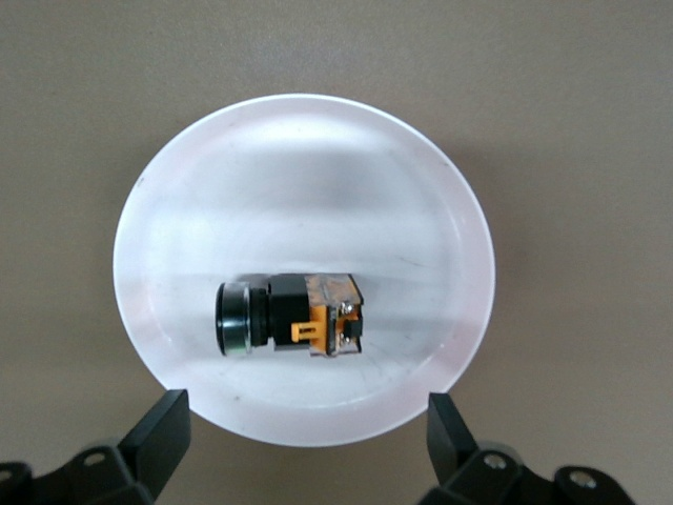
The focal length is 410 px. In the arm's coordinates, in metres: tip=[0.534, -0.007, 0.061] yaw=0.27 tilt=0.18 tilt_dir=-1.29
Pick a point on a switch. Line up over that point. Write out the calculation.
Switch: at (289, 316)
Where the gripper would land: (315, 358)
Error right in the image: about -0.011 m
Error up in the image: about 0.023 m
Image right, in the arm's axes = (cos(yaw), sin(yaw)) = (cos(0.27), sin(0.27)) = (0.964, 0.267)
Image up, in the arm's axes = (-sin(yaw), cos(yaw)) = (-0.267, 0.964)
Move = error right * image right + error up * image up = -0.011 * (0.964, 0.267) + 0.023 * (-0.267, 0.964) = (-0.017, 0.019) m
New position = tip + move = (0.534, -0.007) + (-0.017, 0.019) = (0.517, 0.012) m
Distance to move = sqrt((-0.017)^2 + 0.019^2) = 0.025 m
Lined up to begin with (within 0.02 m)? 0.025 >= 0.02, so no
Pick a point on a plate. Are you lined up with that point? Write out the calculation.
Plate: at (304, 157)
Where the gripper would land: (315, 358)
Error right in the image: about -0.005 m
Error up in the image: about 0.092 m
Image right, in the arm's axes = (cos(yaw), sin(yaw)) = (cos(0.27), sin(0.27)) = (0.964, 0.267)
Image up, in the arm's axes = (-sin(yaw), cos(yaw)) = (-0.267, 0.964)
Move = error right * image right + error up * image up = -0.005 * (0.964, 0.267) + 0.092 * (-0.267, 0.964) = (-0.029, 0.087) m
New position = tip + move = (0.534, -0.007) + (-0.029, 0.087) = (0.505, 0.080) m
Distance to move = sqrt((-0.029)^2 + 0.087^2) = 0.092 m
Lined up (within 0.02 m)? 0.092 >= 0.02, so no
